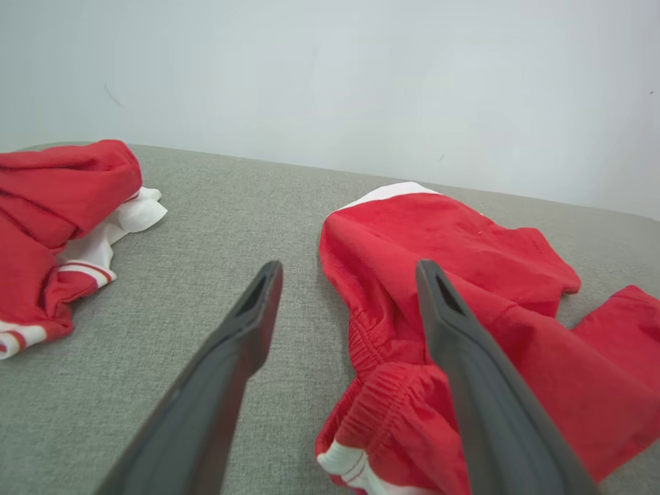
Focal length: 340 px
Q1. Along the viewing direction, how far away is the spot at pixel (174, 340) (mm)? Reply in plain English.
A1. It's 189 mm away.

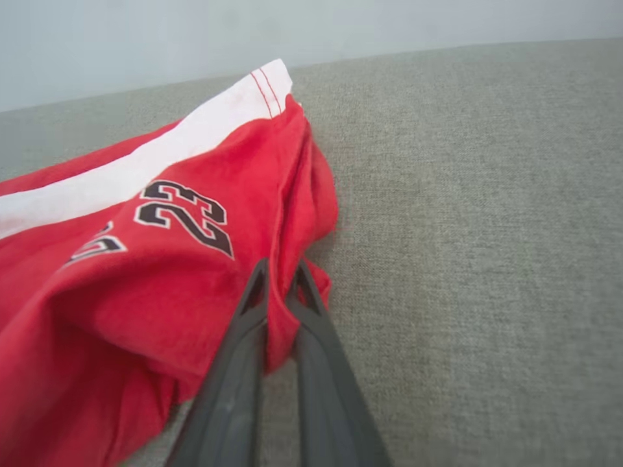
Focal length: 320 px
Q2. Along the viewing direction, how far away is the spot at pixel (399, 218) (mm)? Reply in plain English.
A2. It's 146 mm away.

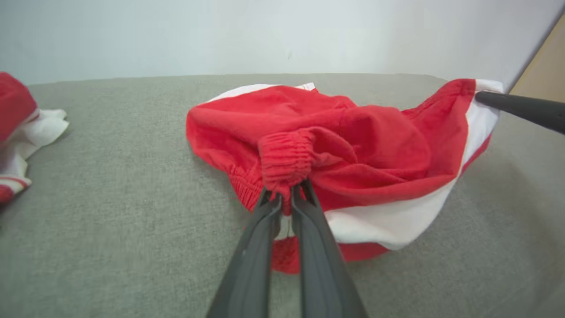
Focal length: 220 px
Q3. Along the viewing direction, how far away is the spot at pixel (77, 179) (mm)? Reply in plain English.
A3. It's 167 mm away.

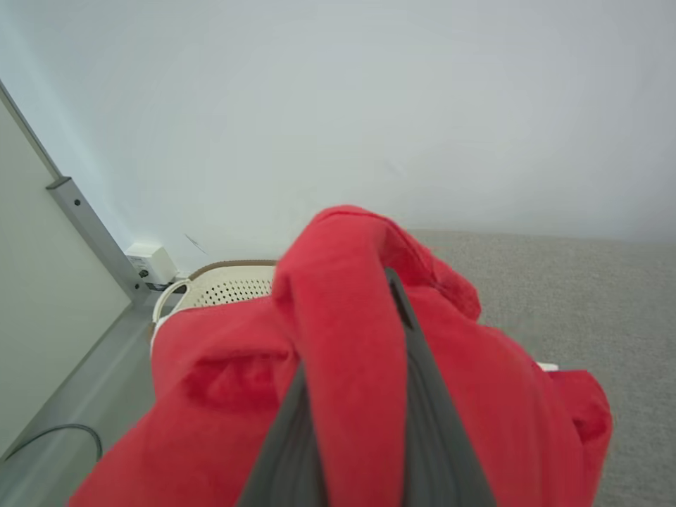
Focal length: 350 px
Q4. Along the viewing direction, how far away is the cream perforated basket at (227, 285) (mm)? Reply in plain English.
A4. It's 728 mm away.

